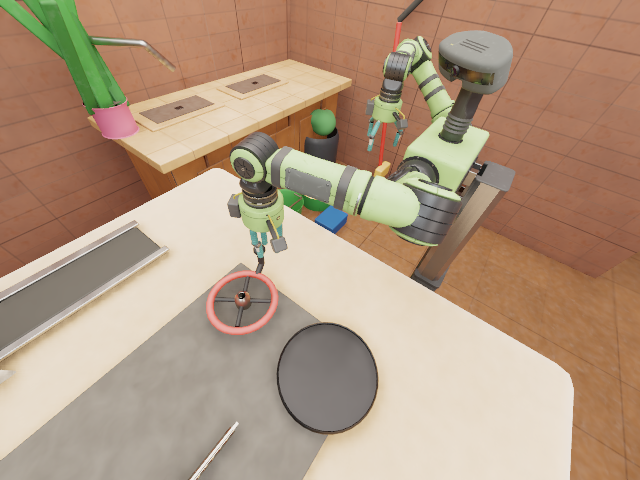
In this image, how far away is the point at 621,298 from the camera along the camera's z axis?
83.24 inches

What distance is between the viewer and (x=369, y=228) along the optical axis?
7.966 feet

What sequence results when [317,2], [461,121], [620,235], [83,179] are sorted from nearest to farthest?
[461,121] → [83,179] → [620,235] → [317,2]

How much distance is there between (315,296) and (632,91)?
2294 mm

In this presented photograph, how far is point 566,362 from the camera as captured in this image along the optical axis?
1737mm

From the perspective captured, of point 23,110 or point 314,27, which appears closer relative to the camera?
point 23,110

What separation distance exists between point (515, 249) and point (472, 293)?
0.772 metres

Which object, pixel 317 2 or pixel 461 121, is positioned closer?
pixel 461 121

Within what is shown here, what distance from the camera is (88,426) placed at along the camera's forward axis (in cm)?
44.3

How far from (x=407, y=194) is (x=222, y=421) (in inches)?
19.56

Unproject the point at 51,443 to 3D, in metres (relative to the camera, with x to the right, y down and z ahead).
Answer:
(-0.441, 0.334, 0.425)

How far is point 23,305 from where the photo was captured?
0.572m

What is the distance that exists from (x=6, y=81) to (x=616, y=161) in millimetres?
3617

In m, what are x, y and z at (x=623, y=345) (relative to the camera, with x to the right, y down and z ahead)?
(2.168, 0.754, 1.847)

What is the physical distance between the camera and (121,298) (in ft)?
2.008

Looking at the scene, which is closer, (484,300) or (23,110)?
(23,110)

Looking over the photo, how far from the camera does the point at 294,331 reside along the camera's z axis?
576mm

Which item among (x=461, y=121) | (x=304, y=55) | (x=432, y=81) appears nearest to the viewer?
(x=461, y=121)

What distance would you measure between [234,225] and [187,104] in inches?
56.52

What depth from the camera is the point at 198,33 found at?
6.261 feet

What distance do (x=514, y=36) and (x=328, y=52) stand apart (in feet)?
4.879

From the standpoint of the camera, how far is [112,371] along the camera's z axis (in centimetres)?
49.9

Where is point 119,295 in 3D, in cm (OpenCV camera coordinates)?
(-47.8, 13.2, 61.6)
